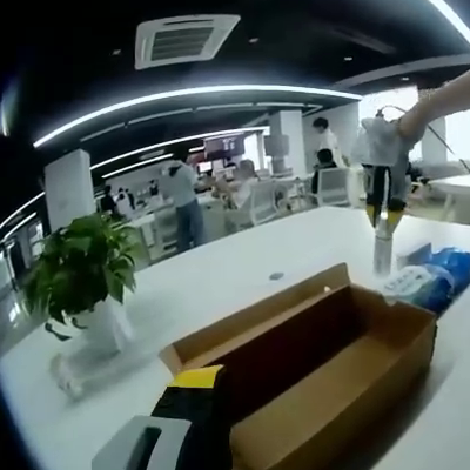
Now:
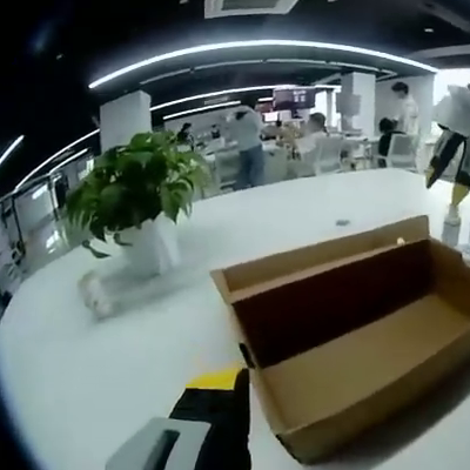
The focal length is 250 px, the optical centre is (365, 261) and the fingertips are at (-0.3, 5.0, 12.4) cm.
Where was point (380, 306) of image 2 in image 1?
[319, 353]
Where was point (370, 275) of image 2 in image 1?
[299, 331]
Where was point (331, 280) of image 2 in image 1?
[269, 339]
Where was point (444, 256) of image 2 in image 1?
[366, 299]
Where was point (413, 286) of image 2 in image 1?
[346, 329]
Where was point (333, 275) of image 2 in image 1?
[270, 335]
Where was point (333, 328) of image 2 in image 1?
[278, 384]
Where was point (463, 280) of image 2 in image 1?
[388, 317]
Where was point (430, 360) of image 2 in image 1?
[360, 399]
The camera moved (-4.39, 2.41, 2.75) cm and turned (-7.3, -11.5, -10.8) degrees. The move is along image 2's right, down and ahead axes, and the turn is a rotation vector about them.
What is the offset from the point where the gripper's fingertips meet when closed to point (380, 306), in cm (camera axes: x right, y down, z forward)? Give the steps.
Match in image 1: (319, 353)
Lens distortion: too large to triangulate
Depth ~ 35.1 cm
Right of the camera = (x - centre x) * depth / focal length = (380 - 365) * 35.1 / 250 = 2.1 cm
Down from the camera = (y - centre y) * depth / focal length = (306 - 261) * 35.1 / 250 = 6.3 cm
From the fingertips = (right, down, depth) - fingertips = (2.1, 6.3, 35.1) - (-0.3, 5.0, 12.4) = (2.4, 1.3, 22.7) cm
Would closing now pinch that exact spot? no
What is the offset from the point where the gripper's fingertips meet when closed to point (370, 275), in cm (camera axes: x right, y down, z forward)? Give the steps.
Match in image 1: (299, 331)
Lens distortion: too large to triangulate
Depth ~ 32.1 cm
Right of the camera = (x - centre x) * depth / focal length = (370 - 365) * 32.1 / 250 = 0.6 cm
Down from the camera = (y - centre y) * depth / focal length = (275 - 261) * 32.1 / 250 = 1.8 cm
From the fingertips = (right, down, depth) - fingertips = (0.6, 1.8, 32.1) - (-0.3, 5.0, 12.4) = (0.9, -3.2, 19.7) cm
Would closing now pinch that exact spot? no
